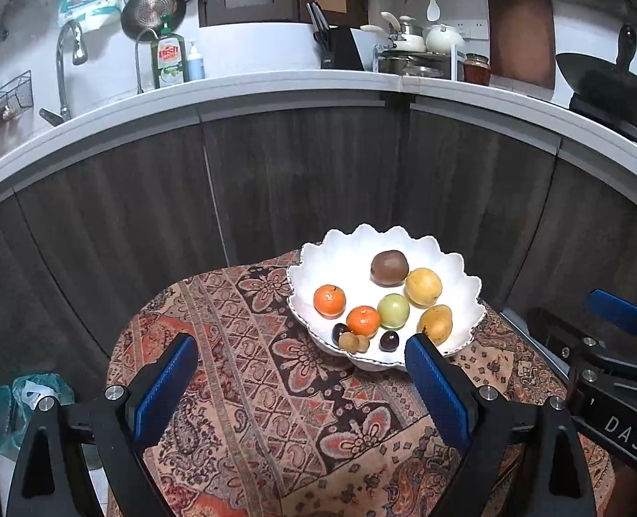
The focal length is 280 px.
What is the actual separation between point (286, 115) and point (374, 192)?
29.7 cm

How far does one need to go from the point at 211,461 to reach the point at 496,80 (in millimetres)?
1243

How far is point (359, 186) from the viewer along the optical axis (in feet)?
2.07

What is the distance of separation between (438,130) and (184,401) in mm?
636

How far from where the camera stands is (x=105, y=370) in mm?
549

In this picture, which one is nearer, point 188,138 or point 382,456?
point 382,456

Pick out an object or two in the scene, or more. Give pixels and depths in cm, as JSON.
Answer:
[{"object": "white counter", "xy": [260, 85], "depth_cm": 39.3}, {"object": "green fruit", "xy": [393, 311], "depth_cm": 35.6}, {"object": "patterned cloth", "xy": [260, 386], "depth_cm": 30.8}, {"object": "white scalloped bowl", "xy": [340, 251], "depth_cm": 46.4}, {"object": "mango", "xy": [436, 323], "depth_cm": 32.4}, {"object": "kiwi", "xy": [389, 268], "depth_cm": 42.4}]

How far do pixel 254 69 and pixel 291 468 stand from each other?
109.3cm

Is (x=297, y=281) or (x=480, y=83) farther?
(x=480, y=83)

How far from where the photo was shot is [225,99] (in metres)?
0.40

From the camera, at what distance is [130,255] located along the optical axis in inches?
17.85

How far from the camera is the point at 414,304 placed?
0.41m

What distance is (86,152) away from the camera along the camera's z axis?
314 millimetres

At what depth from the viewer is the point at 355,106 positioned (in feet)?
1.69

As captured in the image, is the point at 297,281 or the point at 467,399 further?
the point at 297,281

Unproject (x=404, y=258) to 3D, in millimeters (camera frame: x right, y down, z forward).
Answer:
(138, 1, 430)

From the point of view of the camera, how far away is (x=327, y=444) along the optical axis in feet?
0.82

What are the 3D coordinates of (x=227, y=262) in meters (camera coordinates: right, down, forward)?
(-0.196, 0.010, 0.576)
